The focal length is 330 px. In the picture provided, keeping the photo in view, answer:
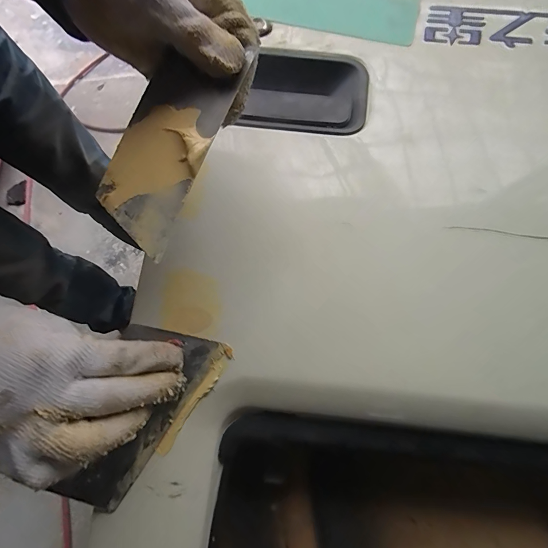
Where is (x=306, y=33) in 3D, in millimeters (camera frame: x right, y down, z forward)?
(37, -268, 365)

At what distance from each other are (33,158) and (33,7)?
1.662m

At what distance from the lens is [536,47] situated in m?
0.363

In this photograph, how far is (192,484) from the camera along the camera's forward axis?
254 mm

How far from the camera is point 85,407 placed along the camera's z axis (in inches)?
7.88

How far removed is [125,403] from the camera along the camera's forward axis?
0.214 metres

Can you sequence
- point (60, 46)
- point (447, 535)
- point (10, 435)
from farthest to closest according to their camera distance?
point (60, 46)
point (447, 535)
point (10, 435)

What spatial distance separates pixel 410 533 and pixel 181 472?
0.777 feet

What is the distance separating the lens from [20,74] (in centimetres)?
46.1

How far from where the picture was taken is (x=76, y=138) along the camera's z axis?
57.5 cm

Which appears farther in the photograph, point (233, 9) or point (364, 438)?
point (364, 438)

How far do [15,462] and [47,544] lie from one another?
1.007 m

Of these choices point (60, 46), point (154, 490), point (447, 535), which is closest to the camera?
point (154, 490)

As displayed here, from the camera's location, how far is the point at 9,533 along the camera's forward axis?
0.867 m

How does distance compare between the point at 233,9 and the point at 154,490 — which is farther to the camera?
the point at 154,490

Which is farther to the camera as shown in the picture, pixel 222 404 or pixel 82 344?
pixel 222 404

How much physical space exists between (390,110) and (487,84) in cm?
10.4

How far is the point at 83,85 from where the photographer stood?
55.98 inches

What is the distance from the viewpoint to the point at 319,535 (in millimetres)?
324

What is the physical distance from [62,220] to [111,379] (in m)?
1.242

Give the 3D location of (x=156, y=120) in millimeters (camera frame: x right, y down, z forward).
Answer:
(-77, -100, 213)

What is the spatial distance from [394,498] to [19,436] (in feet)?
1.080

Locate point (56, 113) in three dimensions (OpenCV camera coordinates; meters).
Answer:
(-0.350, -0.258, 0.527)
